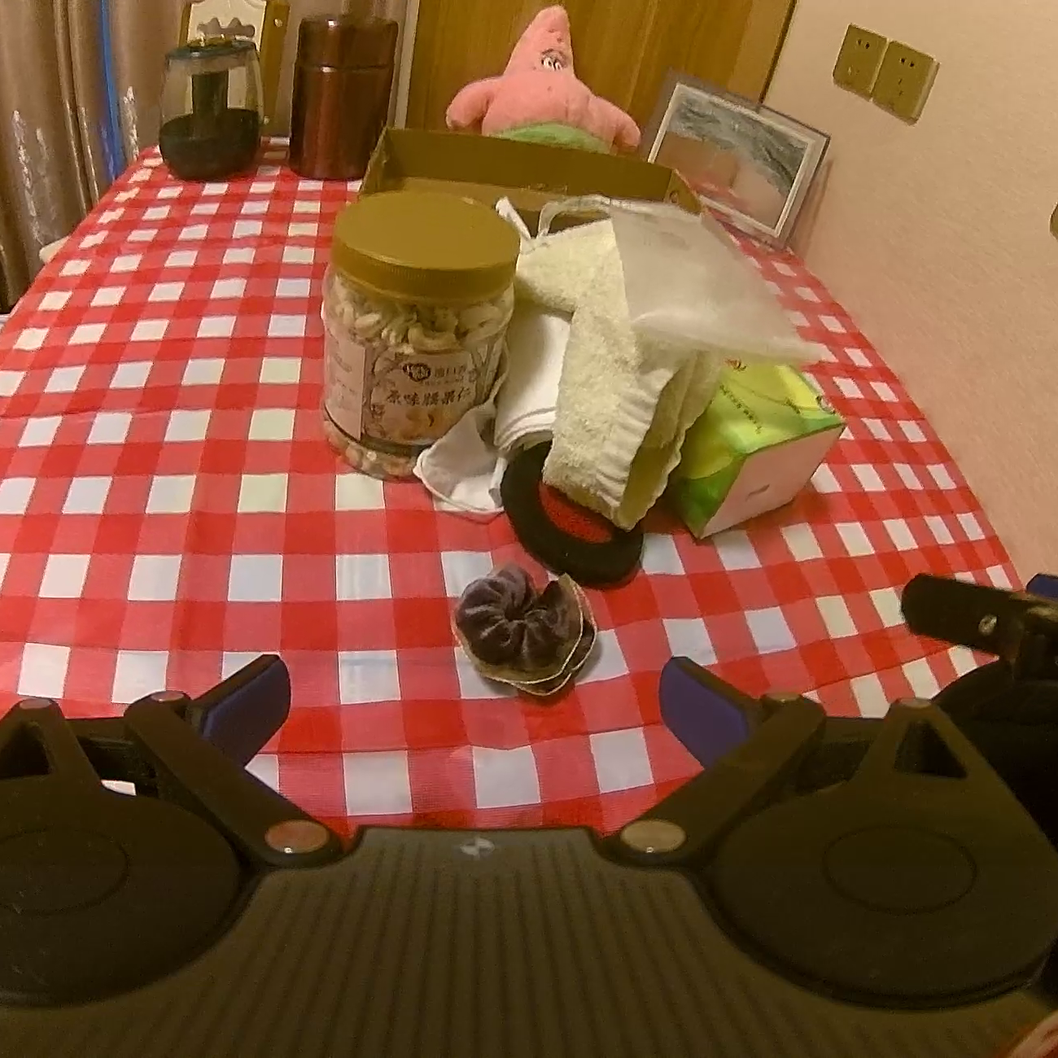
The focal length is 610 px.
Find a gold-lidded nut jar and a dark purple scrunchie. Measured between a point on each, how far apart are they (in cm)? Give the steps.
Gold-lidded nut jar: at (417, 334), depth ≈ 27.2 cm
Dark purple scrunchie: at (523, 630), depth ≈ 25.8 cm
Difference in the image plane ≈ 14.1 cm
Depth difference = 27.2 − 25.8 = 1.4 cm
Distance = √(difference in the image plane² + depth difference²) = √(14.1² + 1.4²) = 14.2 cm
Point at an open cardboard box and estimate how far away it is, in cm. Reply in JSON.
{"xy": [523, 171], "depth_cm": 60.1}
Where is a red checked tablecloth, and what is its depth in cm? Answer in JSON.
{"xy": [126, 455], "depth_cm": 32.1}
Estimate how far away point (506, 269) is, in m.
0.265
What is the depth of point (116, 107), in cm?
114.5
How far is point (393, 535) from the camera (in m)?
0.318
